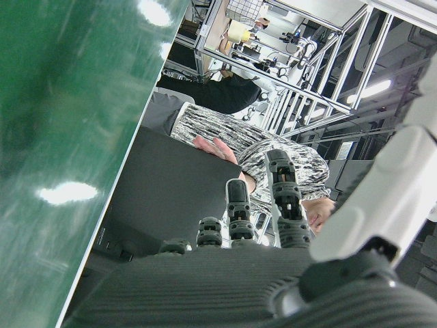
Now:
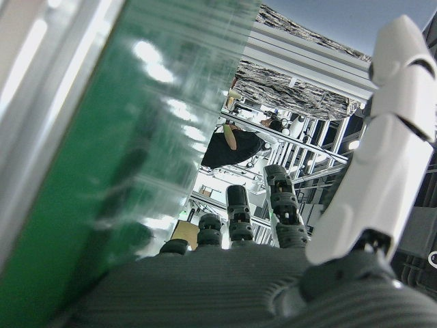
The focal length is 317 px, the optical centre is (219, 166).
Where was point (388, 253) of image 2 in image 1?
on the gripper
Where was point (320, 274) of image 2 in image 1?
on the gripper
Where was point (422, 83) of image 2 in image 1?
out of view
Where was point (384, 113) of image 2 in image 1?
moved
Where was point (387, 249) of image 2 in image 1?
on the gripper
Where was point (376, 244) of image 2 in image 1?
on the gripper
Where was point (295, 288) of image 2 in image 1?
on the gripper
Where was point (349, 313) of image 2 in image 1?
on the gripper
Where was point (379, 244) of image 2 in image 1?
on the gripper
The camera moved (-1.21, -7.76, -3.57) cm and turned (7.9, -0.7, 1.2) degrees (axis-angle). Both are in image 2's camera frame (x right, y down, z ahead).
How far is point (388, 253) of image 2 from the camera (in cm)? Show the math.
Same point in image 1: it moves with the camera, so can't triangulate
Estimated depth: about 9.9 cm
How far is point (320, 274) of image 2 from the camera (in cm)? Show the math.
Same point in image 1: it moves with the camera, so can't triangulate
Estimated depth: about 10.3 cm
